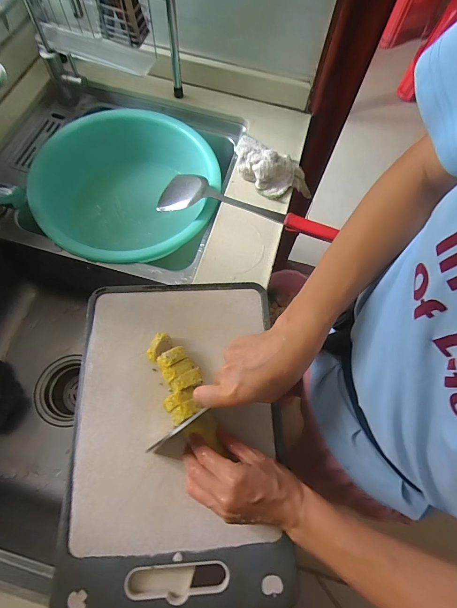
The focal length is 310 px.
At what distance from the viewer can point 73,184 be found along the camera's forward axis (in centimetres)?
61.7

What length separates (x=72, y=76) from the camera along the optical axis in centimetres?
59.5

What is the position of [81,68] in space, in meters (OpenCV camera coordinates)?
(-0.280, -0.450, 0.595)

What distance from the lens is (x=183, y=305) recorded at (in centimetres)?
46.2

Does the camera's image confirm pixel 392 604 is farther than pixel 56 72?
No

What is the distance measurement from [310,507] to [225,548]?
0.122m

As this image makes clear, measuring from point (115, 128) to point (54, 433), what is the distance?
623mm

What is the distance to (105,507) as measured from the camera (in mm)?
363

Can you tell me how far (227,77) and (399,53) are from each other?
2239 mm

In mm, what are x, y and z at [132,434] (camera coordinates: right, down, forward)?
(-123, 167, 396)

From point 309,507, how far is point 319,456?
0.146 m

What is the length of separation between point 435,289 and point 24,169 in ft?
2.268

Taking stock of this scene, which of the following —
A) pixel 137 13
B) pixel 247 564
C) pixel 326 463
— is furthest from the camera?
pixel 137 13

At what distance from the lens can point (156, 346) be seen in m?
0.409

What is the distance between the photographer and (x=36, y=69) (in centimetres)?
61.7

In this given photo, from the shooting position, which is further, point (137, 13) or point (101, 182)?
point (101, 182)

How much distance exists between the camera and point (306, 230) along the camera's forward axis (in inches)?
20.51

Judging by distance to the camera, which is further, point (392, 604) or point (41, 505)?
point (41, 505)

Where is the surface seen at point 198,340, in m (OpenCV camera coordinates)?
(-0.043, 0.053, 0.446)

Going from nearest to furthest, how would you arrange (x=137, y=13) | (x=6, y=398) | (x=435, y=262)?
1. (x=435, y=262)
2. (x=137, y=13)
3. (x=6, y=398)

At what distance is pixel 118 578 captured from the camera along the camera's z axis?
1.104 feet

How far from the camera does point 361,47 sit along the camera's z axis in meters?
0.544

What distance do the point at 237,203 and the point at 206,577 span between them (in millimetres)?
521
